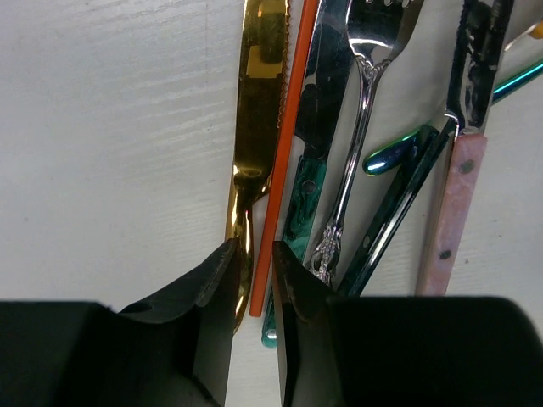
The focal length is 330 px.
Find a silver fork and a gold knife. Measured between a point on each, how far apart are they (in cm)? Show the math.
Silver fork: at (379, 25), depth ≈ 12.1 cm
Gold knife: at (265, 36), depth ≈ 12.5 cm
Gap in the image plane ≈ 4.2 cm
Depth gap = 12.5 - 12.1 = 0.4 cm
Distance = sqrt(gap in the image plane^2 + depth gap^2) = sqrt(4.2^2 + 0.4^2) = 4.2 cm
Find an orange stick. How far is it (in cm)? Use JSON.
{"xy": [283, 147], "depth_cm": 14.4}
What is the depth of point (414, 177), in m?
0.14
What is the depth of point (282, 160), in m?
0.15
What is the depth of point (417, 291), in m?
0.18
